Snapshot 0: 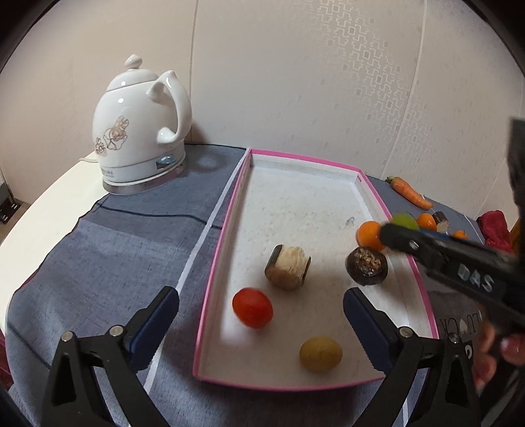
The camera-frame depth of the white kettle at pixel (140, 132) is 197 mm.
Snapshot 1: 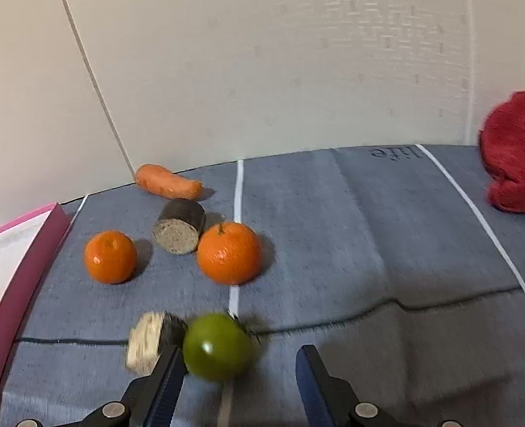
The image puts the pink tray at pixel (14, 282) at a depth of 190 mm.
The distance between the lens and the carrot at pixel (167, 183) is 275 mm.
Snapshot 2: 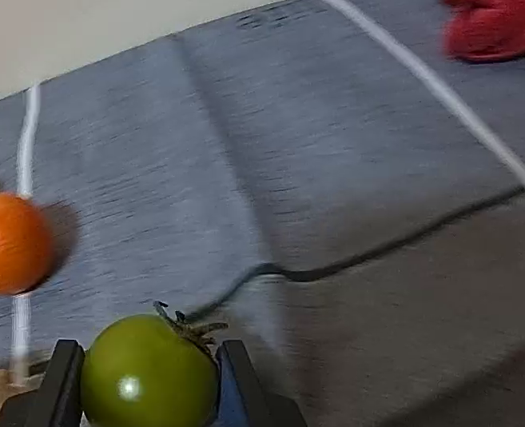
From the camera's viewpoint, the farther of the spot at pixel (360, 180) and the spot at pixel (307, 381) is the spot at pixel (360, 180).
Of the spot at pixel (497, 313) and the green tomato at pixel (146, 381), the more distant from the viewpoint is the spot at pixel (497, 313).
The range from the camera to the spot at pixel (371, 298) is 145 mm.
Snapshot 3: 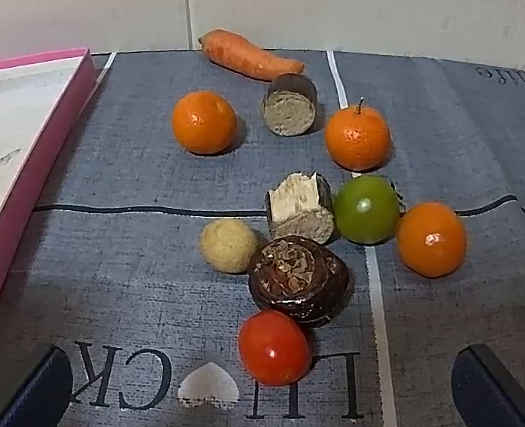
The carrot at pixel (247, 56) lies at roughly 351 mm from the camera.
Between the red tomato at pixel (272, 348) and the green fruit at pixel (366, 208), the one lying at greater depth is the green fruit.
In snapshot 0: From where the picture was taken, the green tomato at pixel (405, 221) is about 134 mm away.
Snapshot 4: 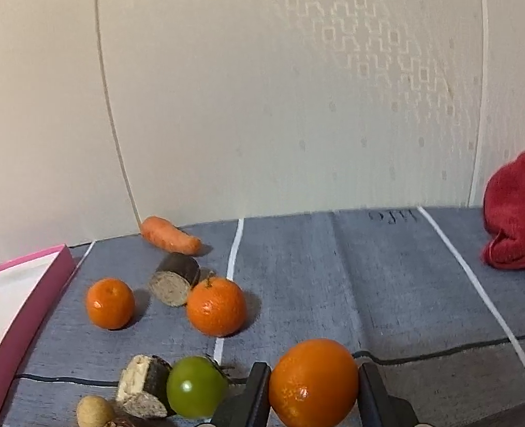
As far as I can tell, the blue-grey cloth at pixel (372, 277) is 229 mm from the camera.
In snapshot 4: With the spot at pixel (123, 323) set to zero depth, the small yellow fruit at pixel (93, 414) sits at -88 mm.
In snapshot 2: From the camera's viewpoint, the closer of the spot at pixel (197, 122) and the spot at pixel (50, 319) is the spot at pixel (50, 319).
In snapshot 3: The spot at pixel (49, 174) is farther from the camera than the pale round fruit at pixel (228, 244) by 66 mm.
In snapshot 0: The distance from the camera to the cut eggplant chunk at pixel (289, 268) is 149 mm.
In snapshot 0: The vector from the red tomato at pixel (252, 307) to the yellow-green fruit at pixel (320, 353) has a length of 56 mm.
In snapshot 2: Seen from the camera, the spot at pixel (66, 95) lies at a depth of 264 mm.
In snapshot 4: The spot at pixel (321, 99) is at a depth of 297 mm.
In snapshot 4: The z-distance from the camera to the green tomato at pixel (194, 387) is 135 mm.
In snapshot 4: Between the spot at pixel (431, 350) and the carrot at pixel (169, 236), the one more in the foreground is the spot at pixel (431, 350).
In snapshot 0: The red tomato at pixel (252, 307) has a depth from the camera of 126 mm.
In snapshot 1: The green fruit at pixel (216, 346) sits 121 mm from the camera.
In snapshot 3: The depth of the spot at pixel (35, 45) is 399 mm.
